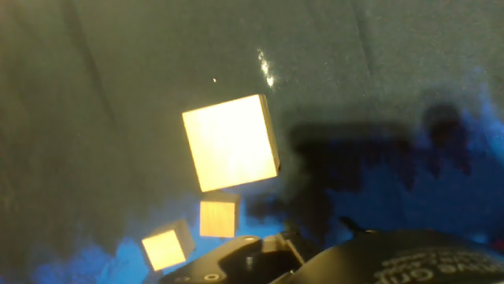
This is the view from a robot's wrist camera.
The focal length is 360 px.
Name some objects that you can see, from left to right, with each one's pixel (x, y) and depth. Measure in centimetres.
- wooden block: [171, 244]; 30.1 cm
- wooden block: [219, 211]; 29.3 cm
- wooden block: [232, 143]; 25.4 cm

